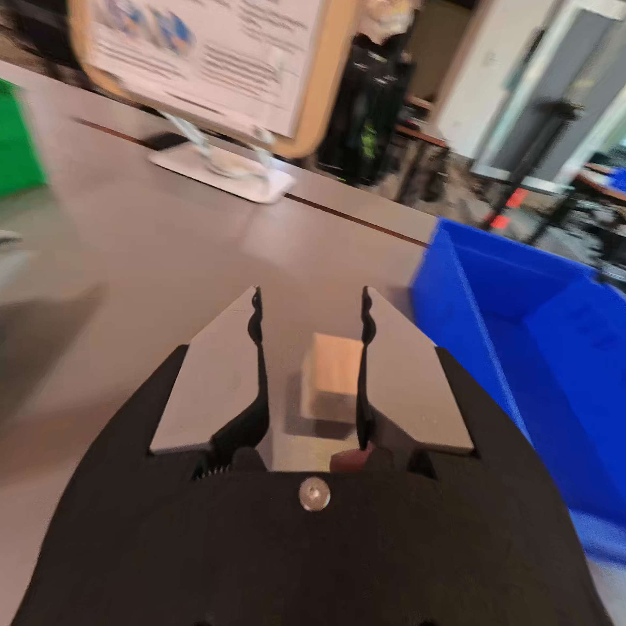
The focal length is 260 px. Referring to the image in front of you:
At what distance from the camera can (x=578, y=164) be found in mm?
637

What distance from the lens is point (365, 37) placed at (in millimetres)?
1464

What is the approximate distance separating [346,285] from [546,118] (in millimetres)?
654

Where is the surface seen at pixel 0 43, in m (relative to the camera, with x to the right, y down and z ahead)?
(-3.691, -3.182, 3.105)

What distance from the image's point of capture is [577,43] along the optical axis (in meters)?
0.500

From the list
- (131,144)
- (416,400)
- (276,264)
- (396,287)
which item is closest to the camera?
(416,400)

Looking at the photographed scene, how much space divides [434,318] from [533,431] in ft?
0.484

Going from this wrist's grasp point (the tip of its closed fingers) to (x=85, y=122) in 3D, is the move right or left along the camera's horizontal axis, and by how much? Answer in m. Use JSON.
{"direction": "left", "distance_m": 0.436}

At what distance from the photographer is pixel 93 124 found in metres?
0.508

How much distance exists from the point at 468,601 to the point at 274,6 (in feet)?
1.608

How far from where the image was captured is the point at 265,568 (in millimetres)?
41

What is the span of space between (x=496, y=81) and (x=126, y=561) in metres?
7.308

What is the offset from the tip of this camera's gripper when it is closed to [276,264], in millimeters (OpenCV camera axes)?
(-48, -51, 199)

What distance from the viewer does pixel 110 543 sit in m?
0.046

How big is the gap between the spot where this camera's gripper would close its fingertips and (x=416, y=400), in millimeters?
94

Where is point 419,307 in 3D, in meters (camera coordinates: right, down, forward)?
(0.135, -0.007, 0.332)

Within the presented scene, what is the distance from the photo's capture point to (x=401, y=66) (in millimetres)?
1430

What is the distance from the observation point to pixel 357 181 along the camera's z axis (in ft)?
5.902

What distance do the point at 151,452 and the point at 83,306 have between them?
0.252 m

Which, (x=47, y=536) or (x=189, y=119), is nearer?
(x=47, y=536)

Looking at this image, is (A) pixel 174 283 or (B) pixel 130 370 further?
(A) pixel 174 283

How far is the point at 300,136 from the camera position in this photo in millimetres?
358

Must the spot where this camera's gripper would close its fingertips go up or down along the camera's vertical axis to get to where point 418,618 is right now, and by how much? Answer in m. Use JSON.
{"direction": "down", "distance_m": 0.057}

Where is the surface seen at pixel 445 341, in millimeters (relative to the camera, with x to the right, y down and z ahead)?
(124, 27, 244)

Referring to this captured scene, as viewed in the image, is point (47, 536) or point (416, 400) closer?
point (47, 536)

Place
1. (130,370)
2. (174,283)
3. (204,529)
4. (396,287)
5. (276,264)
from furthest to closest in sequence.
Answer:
1. (396,287)
2. (276,264)
3. (174,283)
4. (130,370)
5. (204,529)

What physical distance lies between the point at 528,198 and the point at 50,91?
590.2 centimetres
